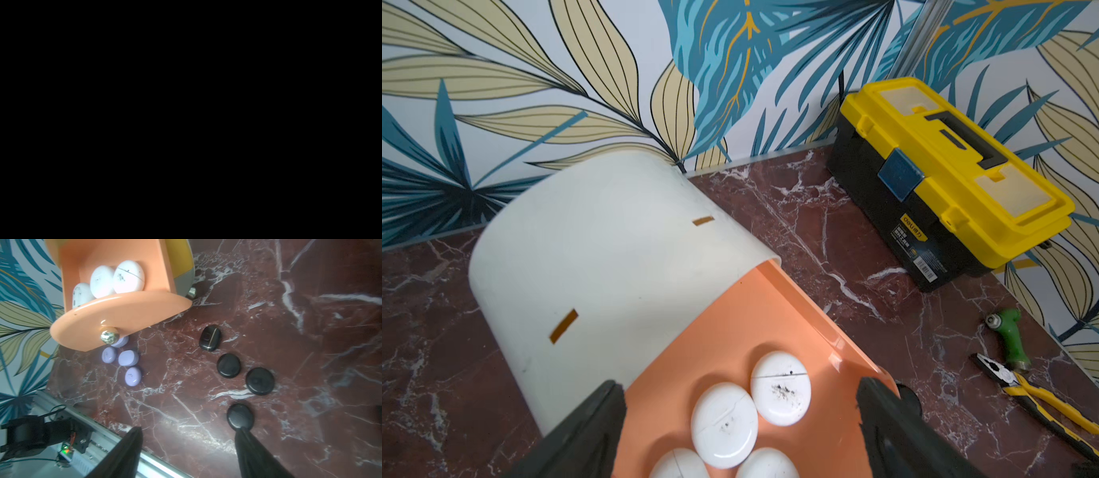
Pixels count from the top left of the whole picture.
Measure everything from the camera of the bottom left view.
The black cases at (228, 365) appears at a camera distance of two hundred seventy-four millimetres.
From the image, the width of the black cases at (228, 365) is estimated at forty-nine millimetres.
